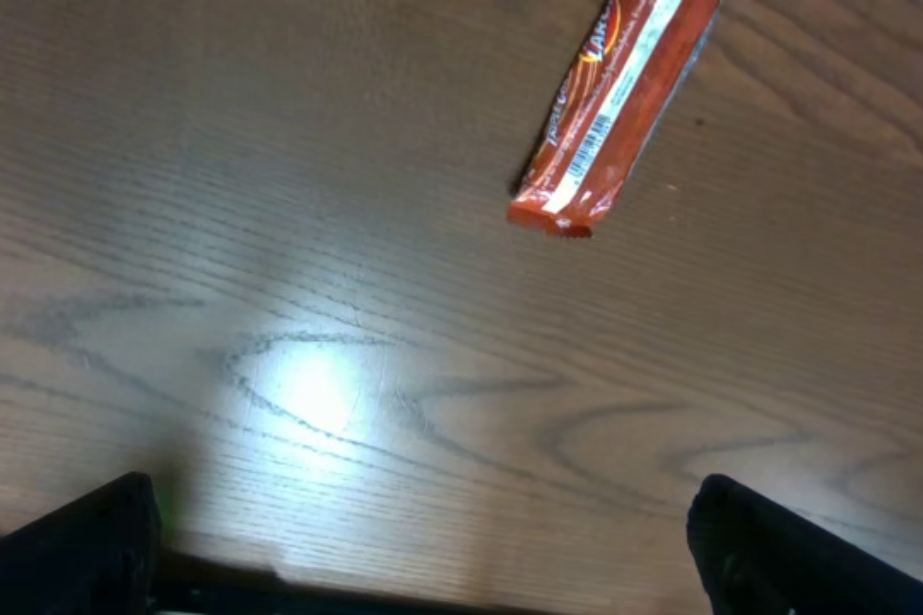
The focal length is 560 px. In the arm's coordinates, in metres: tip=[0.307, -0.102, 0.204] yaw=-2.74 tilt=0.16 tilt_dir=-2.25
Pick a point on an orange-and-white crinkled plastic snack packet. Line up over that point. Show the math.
Orange-and-white crinkled plastic snack packet: at (641, 50)
Going straight down, the gripper lands at: (362, 221)
Offset right in the image: about 0.128 m
Offset up in the image: about 0.085 m
Image right, in the arm's axes = (cos(yaw), sin(yaw)) = (cos(-2.74), sin(-2.74)) = (-0.920, -0.391)
Image up, in the arm's axes = (-sin(yaw), cos(yaw)) = (0.391, -0.920)
Move = offset right * image right + offset up * image up = 0.128 * (-0.920, -0.391) + 0.085 * (0.391, -0.920) = (-0.085, -0.128) m
Goal = tip + move = (0.307, -0.102) + (-0.085, -0.128) = (0.222, -0.230) m
Distance to move = sqrt((-0.085)^2 + (-0.128)^2) = 0.154 m
Already lined up (within 0.02 m)? 0.154 >= 0.02, so no
